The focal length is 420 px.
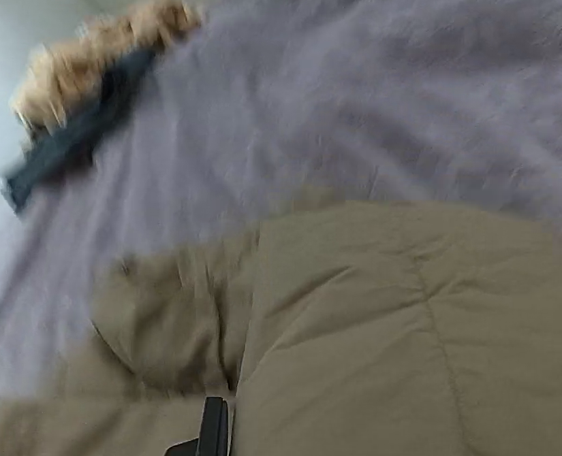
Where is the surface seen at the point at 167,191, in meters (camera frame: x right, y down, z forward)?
(-0.153, -0.052, 0.558)

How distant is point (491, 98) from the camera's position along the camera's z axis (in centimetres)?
38.3

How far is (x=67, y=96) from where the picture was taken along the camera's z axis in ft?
2.892

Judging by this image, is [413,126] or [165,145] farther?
[165,145]

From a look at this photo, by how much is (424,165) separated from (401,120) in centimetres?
6.5

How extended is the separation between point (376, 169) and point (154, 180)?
0.343m

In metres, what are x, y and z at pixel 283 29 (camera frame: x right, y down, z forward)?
(0.012, -0.332, 0.644)

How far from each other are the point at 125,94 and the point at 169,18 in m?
0.382

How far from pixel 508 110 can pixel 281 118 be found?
0.899ft

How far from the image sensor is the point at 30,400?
0.362m

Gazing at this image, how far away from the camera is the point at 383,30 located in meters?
0.475

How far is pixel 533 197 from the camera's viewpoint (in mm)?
285

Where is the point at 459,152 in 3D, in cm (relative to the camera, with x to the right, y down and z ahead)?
(15.8, -7.2, 34.8)

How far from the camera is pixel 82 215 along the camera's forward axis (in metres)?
0.658

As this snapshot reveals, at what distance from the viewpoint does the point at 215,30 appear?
2.433 ft

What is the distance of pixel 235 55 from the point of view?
67.7 cm

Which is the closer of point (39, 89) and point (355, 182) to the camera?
point (355, 182)

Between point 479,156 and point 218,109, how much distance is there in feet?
1.337

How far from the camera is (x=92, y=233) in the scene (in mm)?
596

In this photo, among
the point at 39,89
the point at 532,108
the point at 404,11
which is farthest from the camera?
the point at 39,89

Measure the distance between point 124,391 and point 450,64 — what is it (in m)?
0.463

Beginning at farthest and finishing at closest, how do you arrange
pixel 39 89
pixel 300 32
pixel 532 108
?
pixel 39 89 → pixel 300 32 → pixel 532 108

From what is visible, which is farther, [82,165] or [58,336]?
[82,165]
